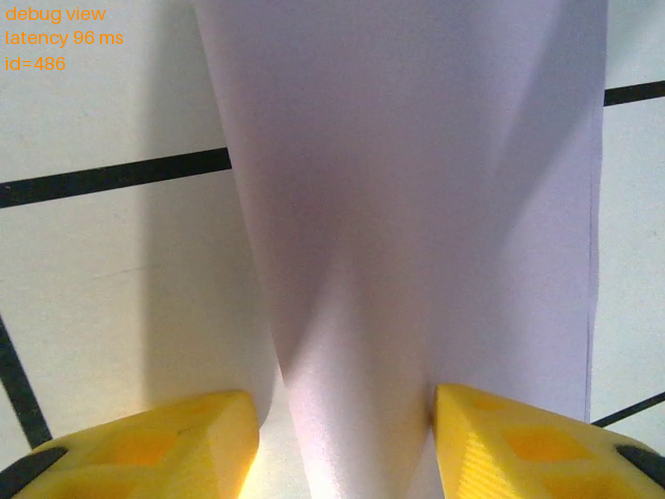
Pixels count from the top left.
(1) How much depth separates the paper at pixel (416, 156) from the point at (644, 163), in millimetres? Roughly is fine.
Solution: 22 mm.
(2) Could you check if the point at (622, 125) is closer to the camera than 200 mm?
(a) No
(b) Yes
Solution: (b) Yes
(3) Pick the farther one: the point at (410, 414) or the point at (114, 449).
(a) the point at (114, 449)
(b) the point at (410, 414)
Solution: (b) the point at (410, 414)
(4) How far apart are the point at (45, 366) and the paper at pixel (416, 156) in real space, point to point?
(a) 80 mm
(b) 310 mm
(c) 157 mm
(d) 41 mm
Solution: (a) 80 mm
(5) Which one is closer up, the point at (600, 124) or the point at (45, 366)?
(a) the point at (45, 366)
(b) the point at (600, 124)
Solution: (a) the point at (45, 366)
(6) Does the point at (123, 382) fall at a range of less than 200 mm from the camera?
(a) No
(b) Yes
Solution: (b) Yes
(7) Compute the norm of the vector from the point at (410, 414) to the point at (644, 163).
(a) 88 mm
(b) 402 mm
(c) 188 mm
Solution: (a) 88 mm
